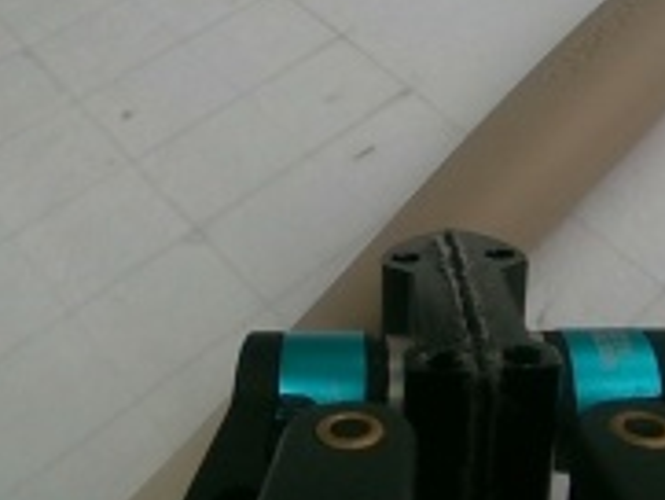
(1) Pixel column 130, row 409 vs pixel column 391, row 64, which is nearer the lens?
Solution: pixel column 130, row 409
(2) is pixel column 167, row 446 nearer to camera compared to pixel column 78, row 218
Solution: yep
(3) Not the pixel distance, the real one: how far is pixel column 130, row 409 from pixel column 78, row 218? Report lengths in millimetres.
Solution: 37 millimeters
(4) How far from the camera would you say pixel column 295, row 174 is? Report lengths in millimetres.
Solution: 138 millimeters
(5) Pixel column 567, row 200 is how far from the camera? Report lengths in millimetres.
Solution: 121 millimeters
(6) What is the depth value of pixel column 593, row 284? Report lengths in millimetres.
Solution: 123 millimeters
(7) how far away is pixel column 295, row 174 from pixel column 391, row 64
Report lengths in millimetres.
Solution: 32 millimeters
